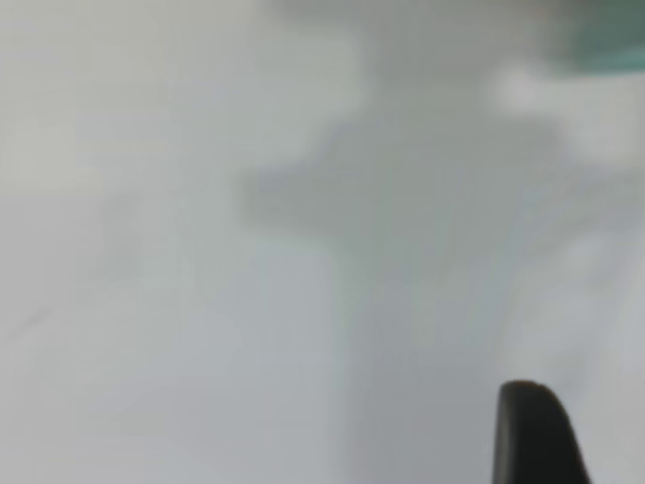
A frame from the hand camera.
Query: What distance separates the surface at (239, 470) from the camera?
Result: About 0.335 m.
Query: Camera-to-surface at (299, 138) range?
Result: Estimated at 0.308 m.
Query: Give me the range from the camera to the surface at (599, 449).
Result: I'd say 0.313 m.
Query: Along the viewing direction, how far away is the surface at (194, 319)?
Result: Close to 0.326 m.
